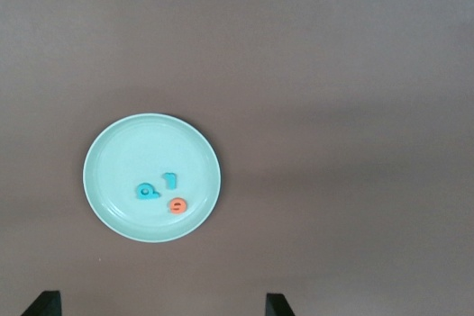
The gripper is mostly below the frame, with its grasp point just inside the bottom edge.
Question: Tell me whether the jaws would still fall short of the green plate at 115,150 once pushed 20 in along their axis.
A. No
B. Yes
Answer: A

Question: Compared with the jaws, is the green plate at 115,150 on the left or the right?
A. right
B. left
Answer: B

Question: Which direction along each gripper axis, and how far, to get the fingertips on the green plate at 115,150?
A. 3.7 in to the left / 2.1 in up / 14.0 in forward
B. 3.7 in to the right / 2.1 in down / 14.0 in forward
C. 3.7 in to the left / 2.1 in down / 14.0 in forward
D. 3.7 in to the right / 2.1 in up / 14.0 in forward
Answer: A

